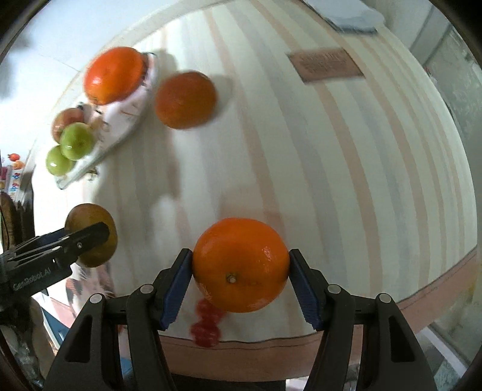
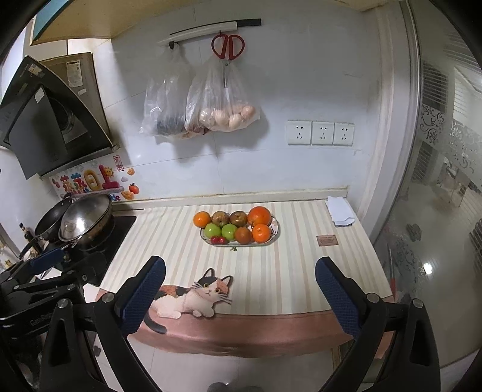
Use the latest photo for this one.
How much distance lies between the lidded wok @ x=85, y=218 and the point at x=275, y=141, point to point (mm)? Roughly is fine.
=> 786
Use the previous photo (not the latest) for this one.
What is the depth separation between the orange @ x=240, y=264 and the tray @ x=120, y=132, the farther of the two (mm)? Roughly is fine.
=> 87
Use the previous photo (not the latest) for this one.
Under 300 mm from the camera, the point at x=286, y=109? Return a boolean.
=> True
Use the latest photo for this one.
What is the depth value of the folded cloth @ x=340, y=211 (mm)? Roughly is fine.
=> 635
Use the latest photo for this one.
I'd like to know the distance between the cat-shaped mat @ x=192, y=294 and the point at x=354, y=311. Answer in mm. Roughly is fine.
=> 494
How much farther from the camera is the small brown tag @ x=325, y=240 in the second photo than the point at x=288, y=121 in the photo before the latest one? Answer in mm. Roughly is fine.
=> 426
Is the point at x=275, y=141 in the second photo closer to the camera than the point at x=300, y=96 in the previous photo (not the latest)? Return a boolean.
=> False
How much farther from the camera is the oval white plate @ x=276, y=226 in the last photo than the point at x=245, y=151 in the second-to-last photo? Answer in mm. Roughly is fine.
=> 469
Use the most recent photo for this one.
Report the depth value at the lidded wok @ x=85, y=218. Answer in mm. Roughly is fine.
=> 551
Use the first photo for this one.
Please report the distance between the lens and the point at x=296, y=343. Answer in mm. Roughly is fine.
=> 135
